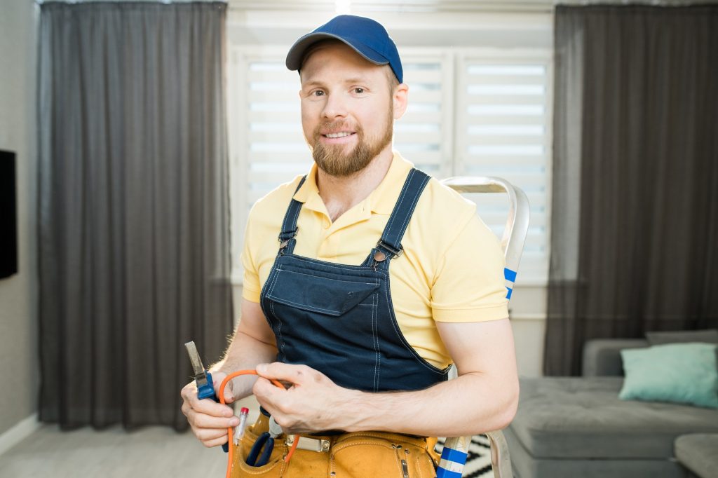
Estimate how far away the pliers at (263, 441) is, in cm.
114.4
